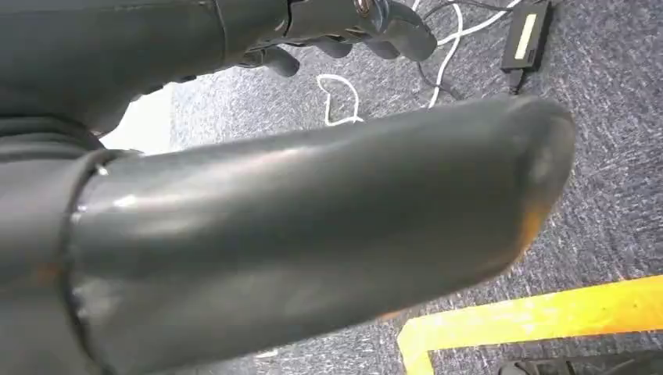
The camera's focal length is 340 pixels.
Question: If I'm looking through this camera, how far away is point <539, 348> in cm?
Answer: 43.0 centimetres

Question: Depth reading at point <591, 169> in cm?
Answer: 41.6 centimetres

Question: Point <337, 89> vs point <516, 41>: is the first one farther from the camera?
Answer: Yep

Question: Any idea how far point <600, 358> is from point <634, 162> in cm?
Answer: 23.1 centimetres

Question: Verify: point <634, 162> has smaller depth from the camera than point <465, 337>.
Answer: Yep

